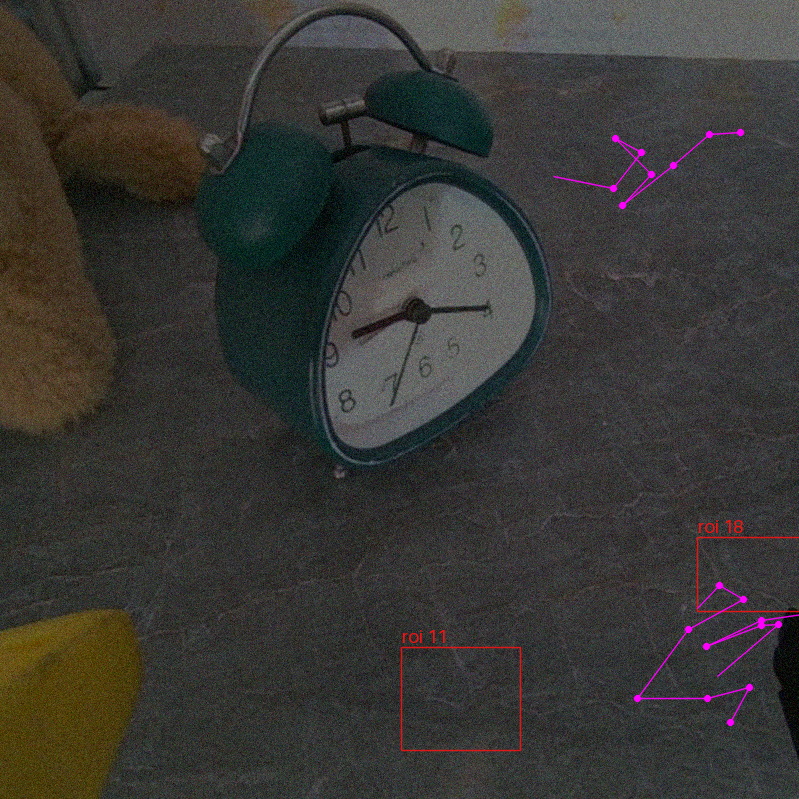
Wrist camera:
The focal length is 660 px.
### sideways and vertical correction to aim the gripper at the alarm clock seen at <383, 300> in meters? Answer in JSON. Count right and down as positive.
{"right_m": -0.018, "down_m": -0.021}

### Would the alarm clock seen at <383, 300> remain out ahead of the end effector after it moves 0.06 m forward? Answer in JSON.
{"result": true}

